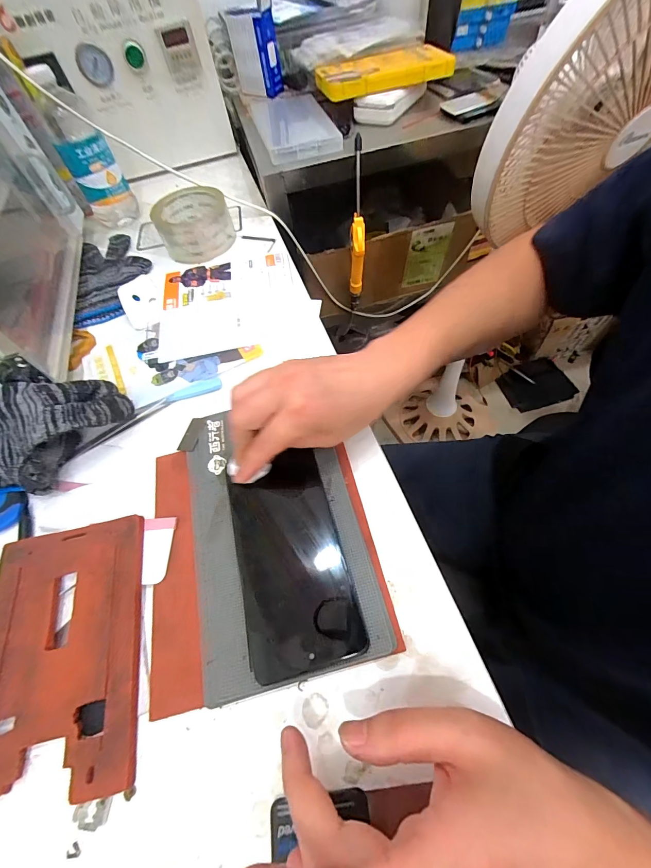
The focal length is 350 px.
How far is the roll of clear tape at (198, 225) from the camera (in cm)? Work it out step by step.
Edges: (178, 189), (213, 259)
True span ≈ 10.8 cm
Span in the image = √((213 − 178)² + (259 − 189)²) = 78 px
Distance = focal length × true span ÷ span in the image = 350 × 10.8 ÷ 78 = 48.5 cm
